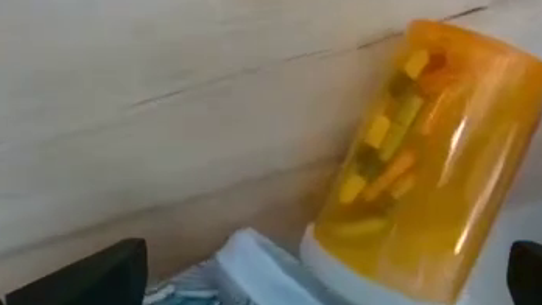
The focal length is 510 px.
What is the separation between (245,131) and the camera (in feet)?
0.48

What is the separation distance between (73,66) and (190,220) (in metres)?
0.05

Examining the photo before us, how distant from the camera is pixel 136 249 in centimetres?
10.0

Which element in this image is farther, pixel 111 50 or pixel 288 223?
pixel 288 223

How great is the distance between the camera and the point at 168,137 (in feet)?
0.47

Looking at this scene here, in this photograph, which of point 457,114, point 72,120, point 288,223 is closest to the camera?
point 457,114

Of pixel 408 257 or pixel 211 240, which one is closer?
pixel 408 257

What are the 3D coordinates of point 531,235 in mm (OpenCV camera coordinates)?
(93, 30, 177)

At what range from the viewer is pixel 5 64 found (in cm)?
13.1

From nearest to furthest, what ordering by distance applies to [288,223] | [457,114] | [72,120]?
[457,114] → [72,120] → [288,223]

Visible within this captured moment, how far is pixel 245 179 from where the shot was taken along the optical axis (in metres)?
0.15

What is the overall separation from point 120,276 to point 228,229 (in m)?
0.07

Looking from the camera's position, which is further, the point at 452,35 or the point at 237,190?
the point at 237,190

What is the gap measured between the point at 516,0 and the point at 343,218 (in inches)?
3.28

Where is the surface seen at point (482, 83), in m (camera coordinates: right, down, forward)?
(0.048, -0.016, 0.115)

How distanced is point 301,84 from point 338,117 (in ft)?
0.05

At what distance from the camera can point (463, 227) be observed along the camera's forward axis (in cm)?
12.0

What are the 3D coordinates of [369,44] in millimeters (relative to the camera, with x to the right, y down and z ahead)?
(28, -31, 145)

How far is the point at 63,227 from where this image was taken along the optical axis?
147 millimetres

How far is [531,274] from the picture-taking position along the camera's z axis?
97mm

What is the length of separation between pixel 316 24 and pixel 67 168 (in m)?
0.08

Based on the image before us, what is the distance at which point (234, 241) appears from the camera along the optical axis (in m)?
0.13

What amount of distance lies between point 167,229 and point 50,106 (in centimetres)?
4.8
